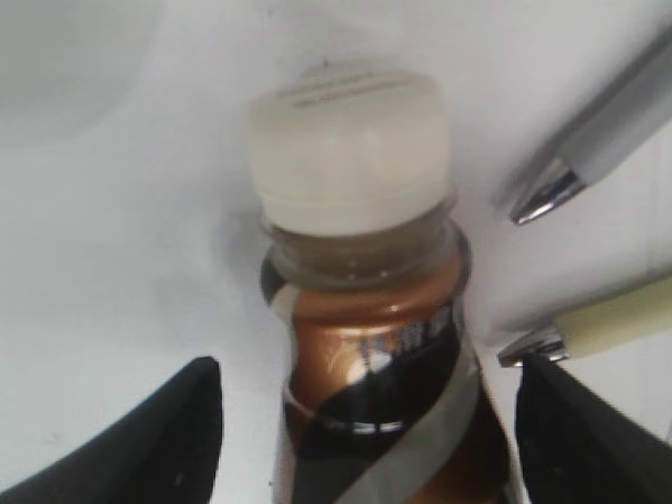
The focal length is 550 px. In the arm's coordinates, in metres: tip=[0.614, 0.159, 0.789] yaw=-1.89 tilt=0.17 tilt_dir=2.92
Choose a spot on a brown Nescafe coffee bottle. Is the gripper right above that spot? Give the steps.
Brown Nescafe coffee bottle: pixel (395, 454)
Where the gripper would land: (370, 397)
Error right in the picture ≈ 0.003 m
Error up in the picture ≈ 0.010 m (as if seen from straight overhead; perspective puts the point's pixel below the landing spot)
Picture right, in the arm's axes = (cos(yaw), sin(yaw)) = (cos(-1.89), sin(-1.89)) = (-0.314, -0.949)
Picture up, in the arm's axes = (-sin(yaw), cos(yaw)) = (0.949, -0.314)
Move = error right * picture right + error up * picture up = 0.003 * (-0.314, -0.949) + 0.010 * (0.949, -0.314) = (0.009, -0.006) m
Goal = tip + move = (0.614, 0.159) + (0.009, -0.006) = (0.623, 0.153) m
Distance to move = sqrt(0.009^2 + (-0.006)^2) = 0.011 m
Lined up (within 0.02 m)? 0.011 < 0.02, so yes
